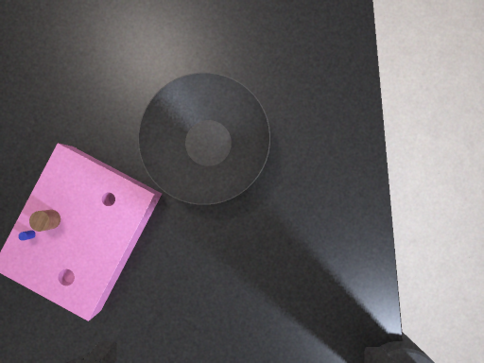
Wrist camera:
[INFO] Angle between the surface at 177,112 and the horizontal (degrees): 37
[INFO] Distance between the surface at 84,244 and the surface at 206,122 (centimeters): 22
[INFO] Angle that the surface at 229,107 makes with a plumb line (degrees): 53
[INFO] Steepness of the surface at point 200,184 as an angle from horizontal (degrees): 37
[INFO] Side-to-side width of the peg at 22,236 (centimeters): 1
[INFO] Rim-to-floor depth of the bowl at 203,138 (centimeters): 4
